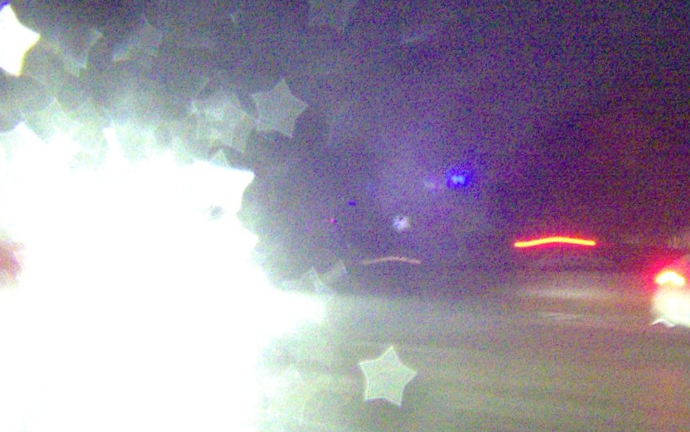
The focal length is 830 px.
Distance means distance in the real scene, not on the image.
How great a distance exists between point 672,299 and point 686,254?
554 millimetres

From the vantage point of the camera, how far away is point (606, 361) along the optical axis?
9.70 m

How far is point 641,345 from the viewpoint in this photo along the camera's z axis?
10.6 metres

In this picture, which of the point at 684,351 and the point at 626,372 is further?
the point at 684,351

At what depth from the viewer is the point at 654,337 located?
10524 mm

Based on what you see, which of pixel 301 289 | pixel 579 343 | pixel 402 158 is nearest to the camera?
pixel 579 343

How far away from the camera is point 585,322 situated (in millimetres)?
11001

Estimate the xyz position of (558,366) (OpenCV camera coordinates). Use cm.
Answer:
(235, 162, 938)

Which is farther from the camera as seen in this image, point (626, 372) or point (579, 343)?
point (579, 343)

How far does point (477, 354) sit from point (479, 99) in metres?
72.3

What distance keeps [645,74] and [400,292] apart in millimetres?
47194

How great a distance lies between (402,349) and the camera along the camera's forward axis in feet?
34.8

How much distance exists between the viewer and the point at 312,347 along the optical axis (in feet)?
36.3

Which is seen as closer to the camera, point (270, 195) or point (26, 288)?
point (26, 288)

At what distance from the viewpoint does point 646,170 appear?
52.2 meters

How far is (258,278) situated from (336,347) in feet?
27.2

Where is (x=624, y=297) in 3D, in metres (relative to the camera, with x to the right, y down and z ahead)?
(3.49, 1.00, 10.75)

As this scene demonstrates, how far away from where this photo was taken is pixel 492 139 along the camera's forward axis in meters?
52.4

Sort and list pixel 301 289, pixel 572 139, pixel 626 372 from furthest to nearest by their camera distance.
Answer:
pixel 572 139, pixel 301 289, pixel 626 372

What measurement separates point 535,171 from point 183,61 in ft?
193

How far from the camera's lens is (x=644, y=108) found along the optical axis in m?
57.0

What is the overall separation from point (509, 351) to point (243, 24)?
9.32m

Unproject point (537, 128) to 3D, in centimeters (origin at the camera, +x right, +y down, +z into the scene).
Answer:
(1393, -627, 6218)
